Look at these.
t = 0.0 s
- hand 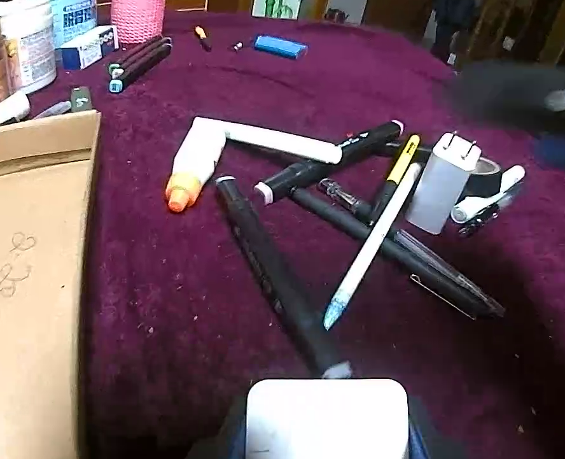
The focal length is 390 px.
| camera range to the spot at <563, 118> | 0.074 m |
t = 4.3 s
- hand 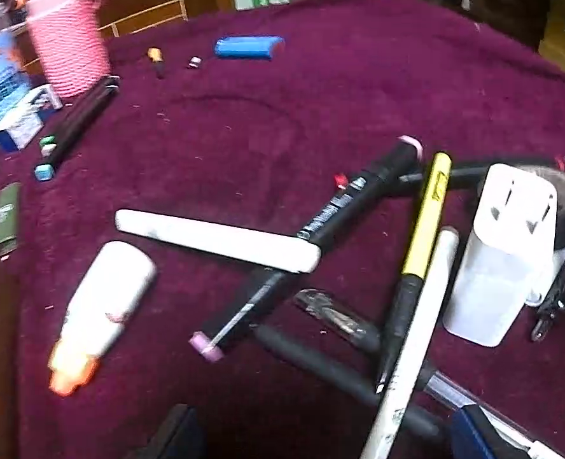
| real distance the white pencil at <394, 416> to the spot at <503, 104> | 0.286 m |
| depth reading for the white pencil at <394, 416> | 0.110 m |
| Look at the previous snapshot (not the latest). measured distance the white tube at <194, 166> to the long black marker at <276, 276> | 0.097 m |
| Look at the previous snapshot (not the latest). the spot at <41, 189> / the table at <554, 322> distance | 0.359 m |
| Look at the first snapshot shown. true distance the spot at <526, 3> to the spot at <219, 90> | 3.725 m |
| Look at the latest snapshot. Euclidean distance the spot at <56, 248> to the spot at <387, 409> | 0.214 m |
